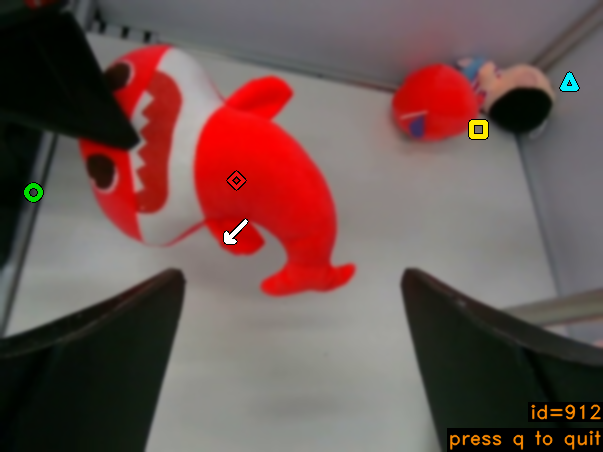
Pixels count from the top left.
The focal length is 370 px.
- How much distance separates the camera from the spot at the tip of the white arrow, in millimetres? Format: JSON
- {"estimate_mm": 258}
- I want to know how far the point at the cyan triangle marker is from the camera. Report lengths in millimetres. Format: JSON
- {"estimate_mm": 599}
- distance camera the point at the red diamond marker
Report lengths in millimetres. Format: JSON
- {"estimate_mm": 230}
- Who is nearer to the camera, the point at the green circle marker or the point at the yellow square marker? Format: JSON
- {"estimate": "point at the green circle marker"}
